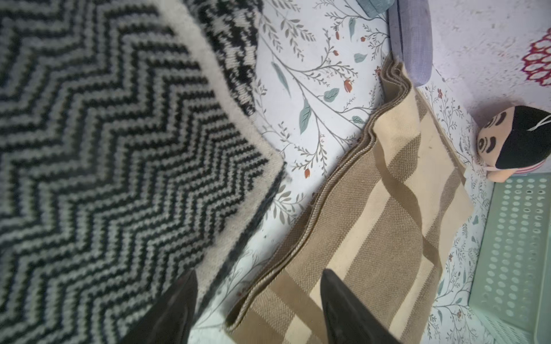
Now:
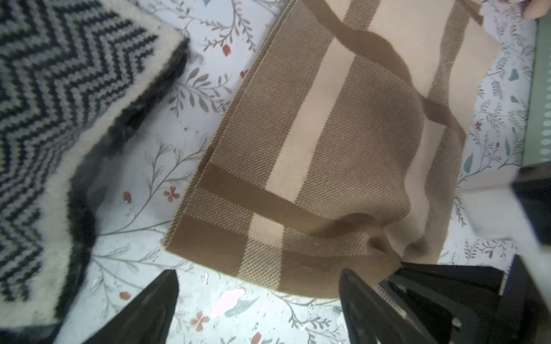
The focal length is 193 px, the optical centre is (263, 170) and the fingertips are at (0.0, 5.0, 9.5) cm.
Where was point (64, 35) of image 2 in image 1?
[209, 157]
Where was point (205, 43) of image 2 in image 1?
[294, 164]
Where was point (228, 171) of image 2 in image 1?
[291, 276]
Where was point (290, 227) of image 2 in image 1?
[314, 334]
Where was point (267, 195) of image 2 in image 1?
[308, 302]
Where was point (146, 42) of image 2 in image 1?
[259, 164]
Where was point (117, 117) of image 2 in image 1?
[236, 240]
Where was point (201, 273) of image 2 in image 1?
out of view
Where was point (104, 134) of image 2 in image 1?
[225, 258]
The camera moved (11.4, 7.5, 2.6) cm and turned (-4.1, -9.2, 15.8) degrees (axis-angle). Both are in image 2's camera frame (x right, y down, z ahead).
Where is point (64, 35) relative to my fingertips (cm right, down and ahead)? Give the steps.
In image 1: (209, 157)
Lens distortion: small
Corrected for the turn = (209, 157) rotated by (4.1, 9.2, -15.8) degrees = (237, 154)
Shift in x = 237 - 64 = 173 px
Pixels from centre = 237 - 263 = -26 px
Depth = (focal length · move right - pixels from centre · move ahead) / shift = (193 · 11.4 - (-26) · 2.6) / 173 = (2200.2 - (-67.6)) / 173 = 2267.8 / 173 = 13.1 cm
Right of the camera ≈ -13.5 cm
Down from the camera ≈ -8.7 cm
From the fingertips = (right, down, depth) - fingertips = (-13.5, -8.7, 13.1) - (0.0, 5.0, 9.5) = (-13.5, -13.7, 3.6) cm
Would closing now pinch that exact spot? no
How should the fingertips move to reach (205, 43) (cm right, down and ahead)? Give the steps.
In image 1: (294, 164)
Lens distortion: small
Corrected for the turn = (294, 164) rotated by (4.1, 9.2, -15.8) degrees = (322, 137)
Shift in x = 322 - 205 = 117 px
Pixels from centre = 322 - 263 = 59 px
Depth = (focal length · move right - pixels from centre · move ahead) / shift = (193 · 11.4 - 59 · 2.6) / 117 = (2200.2 - 153.4) / 117 = 2046.8 / 117 = 17.5 cm
Right of the camera ≈ -5.2 cm
Down from the camera ≈ -10.8 cm
From the fingertips = (right, down, depth) - fingertips = (-5.2, -10.8, 17.5) - (0.0, 5.0, 9.5) = (-5.2, -15.8, 8.0) cm
Would closing now pinch that exact spot? no
